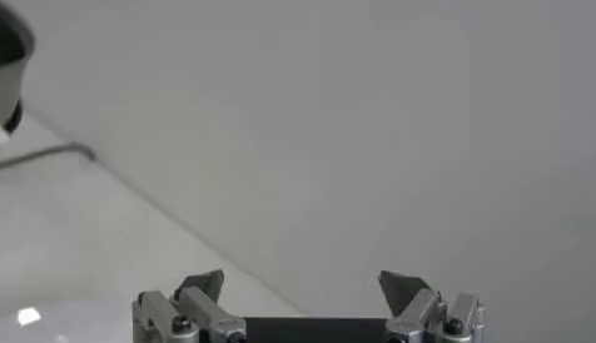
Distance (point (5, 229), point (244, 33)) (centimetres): 37
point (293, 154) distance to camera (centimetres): 55
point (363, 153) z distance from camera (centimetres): 52
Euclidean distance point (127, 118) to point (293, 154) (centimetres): 28
